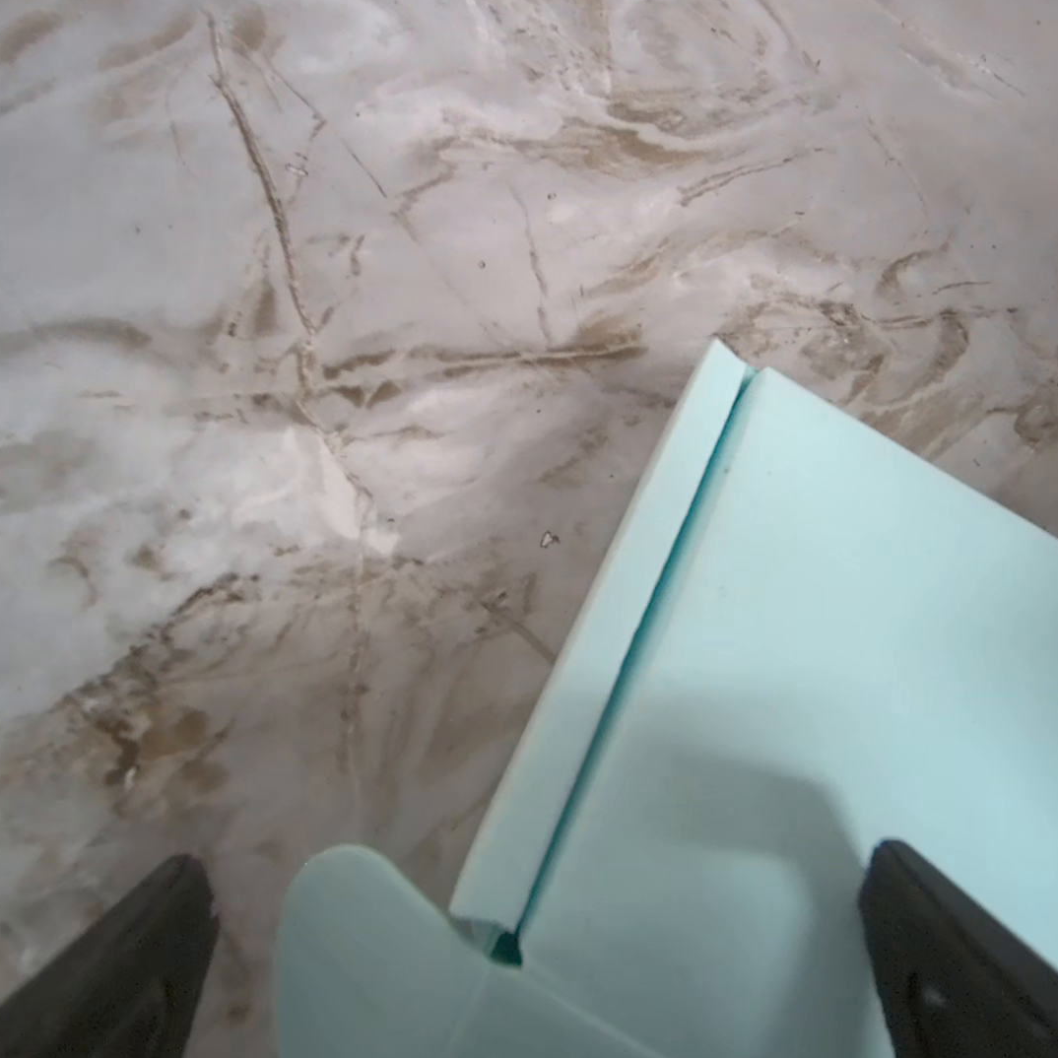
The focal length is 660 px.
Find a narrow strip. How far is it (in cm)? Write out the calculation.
Pixel: (606, 649)
Edge pixels: (479, 918), (723, 345)
Apparent size = sqrt((723 - 479)^2 + (918 - 345)^2) = 623 px
Actual size: about 9.8 cm
Distance = focal length * actual size / apparent size = 660 * 9.8 / 623 = 10.4 cm
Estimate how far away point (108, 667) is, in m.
0.127
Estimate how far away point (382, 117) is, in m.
0.175
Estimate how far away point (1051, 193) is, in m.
0.214
